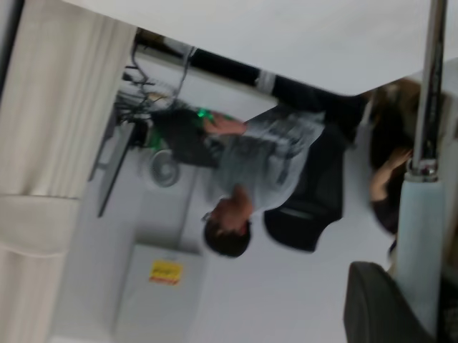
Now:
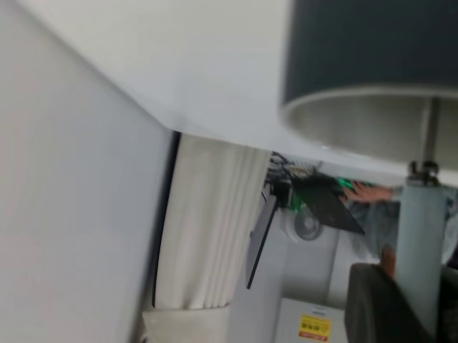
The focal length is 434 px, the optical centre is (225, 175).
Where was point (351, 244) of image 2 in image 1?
[205, 192]
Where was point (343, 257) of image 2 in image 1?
[196, 205]
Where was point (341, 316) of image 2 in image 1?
[192, 260]
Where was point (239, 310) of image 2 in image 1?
[89, 258]
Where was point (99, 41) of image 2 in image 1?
out of view
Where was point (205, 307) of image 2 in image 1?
[49, 195]
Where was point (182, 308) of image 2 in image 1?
[21, 194]
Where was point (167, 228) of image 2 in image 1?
[6, 100]
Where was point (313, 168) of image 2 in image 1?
[174, 94]
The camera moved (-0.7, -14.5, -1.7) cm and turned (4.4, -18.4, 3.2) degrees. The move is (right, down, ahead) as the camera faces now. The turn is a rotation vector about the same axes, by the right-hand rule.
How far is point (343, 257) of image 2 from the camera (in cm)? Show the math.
Same point in image 1: (196, 205)
Lens distortion: small
Corrected for the turn = (196, 205) rotated by (-4.4, 18.4, -3.2) degrees = (341, 238)
Shift in y = 238 − 257 = -19 px
Pixels from centre = 238 − 175 = 63 px
Depth = (focal length × move down − pixels from centre × move ahead) / shift = (434 × (-14.5) − 63 × (-1.7)) / (-19) = (-6293 − (-107.1)) / (-19) = -6185.9 / (-19) = 325.6 cm
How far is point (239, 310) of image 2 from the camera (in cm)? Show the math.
Same point in image 1: (89, 258)
Lens distortion: small
Corrected for the turn = (89, 258) rotated by (-4.4, 18.4, -3.2) degrees = (237, 292)
Shift in y = 292 − 310 = -18 px
Pixels from centre = 292 − 175 = 117 px
Depth = (focal length × move down − pixels from centre × move ahead) / shift = (434 × (-14.5) − 117 × (-1.7)) / (-18) = (-6293 − (-198.9)) / (-18) = -6094.1 / (-18) = 338.6 cm
